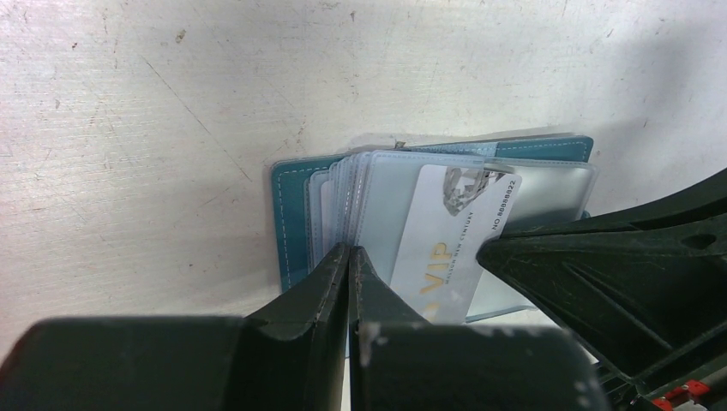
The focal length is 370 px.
(1) How far off is the small blue stitched card holder near (561, 149) from whoever took this picture?
A. 40.7 centimetres
B. 18.7 centimetres
C. 8.6 centimetres
Solution: B.
(2) left or right for the small blue stitched card holder near (561, 149)
A. right
B. left
Solution: A.
